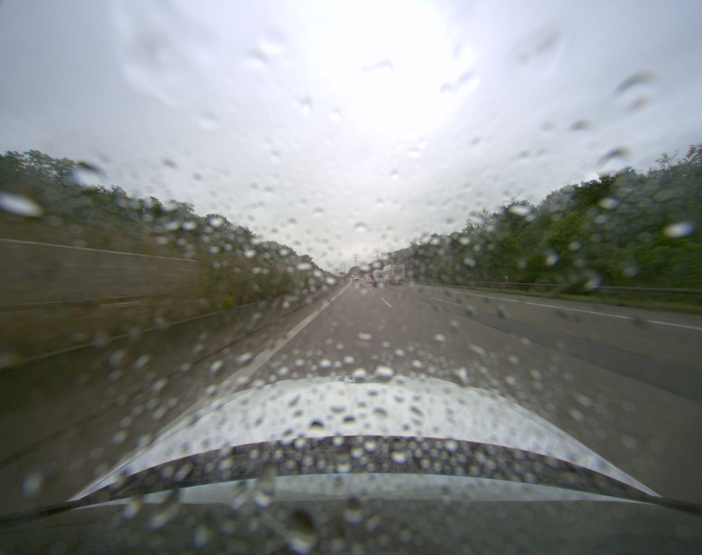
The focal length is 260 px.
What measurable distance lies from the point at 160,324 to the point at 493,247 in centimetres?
3380

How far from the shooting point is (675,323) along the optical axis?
7.70 metres

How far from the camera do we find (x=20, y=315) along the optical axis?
337cm

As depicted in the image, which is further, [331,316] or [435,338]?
[331,316]

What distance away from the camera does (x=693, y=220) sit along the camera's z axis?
52.4 ft

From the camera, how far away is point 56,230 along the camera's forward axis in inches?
132

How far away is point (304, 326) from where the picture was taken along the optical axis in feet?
27.5

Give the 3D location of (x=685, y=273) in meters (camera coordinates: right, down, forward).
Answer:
(16.12, -0.10, 12.86)

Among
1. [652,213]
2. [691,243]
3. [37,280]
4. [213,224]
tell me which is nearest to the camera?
[37,280]

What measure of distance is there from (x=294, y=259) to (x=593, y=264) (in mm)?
20791

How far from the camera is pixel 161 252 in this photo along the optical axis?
4980mm

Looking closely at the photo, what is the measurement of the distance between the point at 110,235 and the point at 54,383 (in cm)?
247

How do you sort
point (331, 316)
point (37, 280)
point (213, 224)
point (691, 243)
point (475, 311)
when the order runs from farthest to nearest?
point (213, 224), point (691, 243), point (475, 311), point (331, 316), point (37, 280)

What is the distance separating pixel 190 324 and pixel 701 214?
27.0 m

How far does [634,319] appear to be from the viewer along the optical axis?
8.41 metres

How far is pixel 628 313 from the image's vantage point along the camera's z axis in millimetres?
9778

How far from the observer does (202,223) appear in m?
73.7

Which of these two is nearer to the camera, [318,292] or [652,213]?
[318,292]

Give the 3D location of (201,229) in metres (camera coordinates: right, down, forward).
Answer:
(-38.88, -11.56, 66.19)

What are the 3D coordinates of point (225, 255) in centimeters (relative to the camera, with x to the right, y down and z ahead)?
(-427, -65, 860)

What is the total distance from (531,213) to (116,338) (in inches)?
3794

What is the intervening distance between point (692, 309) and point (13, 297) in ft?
57.2

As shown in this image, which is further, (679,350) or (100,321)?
(679,350)
